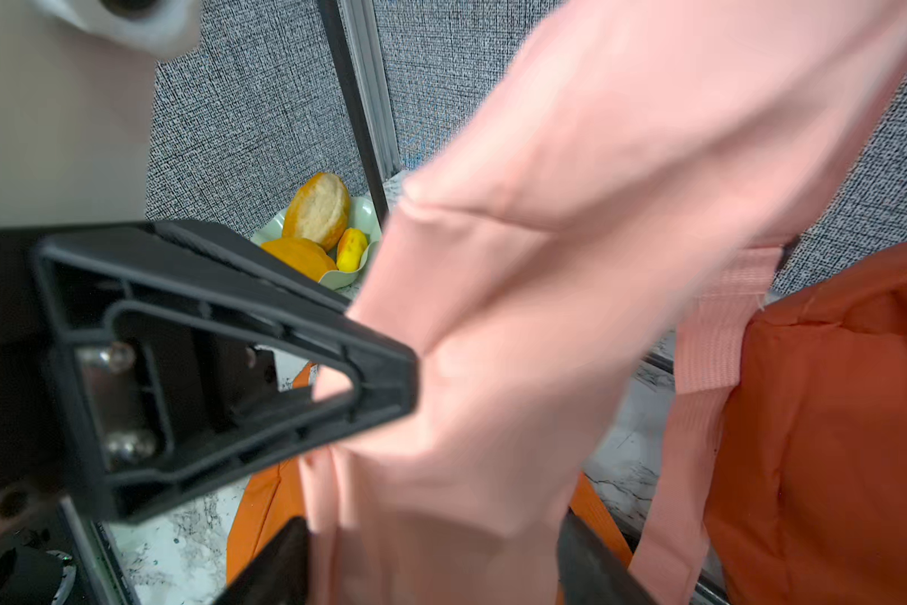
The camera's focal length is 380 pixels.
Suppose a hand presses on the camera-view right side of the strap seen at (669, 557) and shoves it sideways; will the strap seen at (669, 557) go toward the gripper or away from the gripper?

toward the gripper

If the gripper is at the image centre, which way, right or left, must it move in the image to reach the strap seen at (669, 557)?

right

